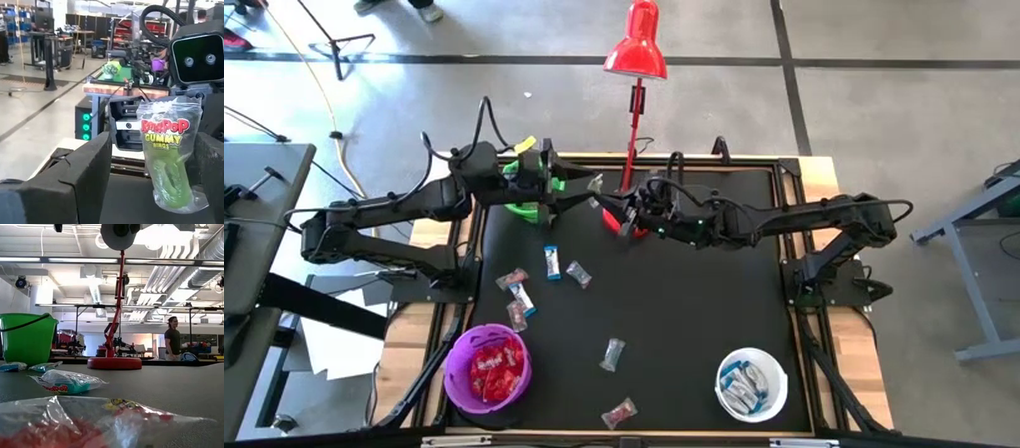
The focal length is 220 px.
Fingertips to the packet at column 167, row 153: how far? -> roughly 0.8 centimeters
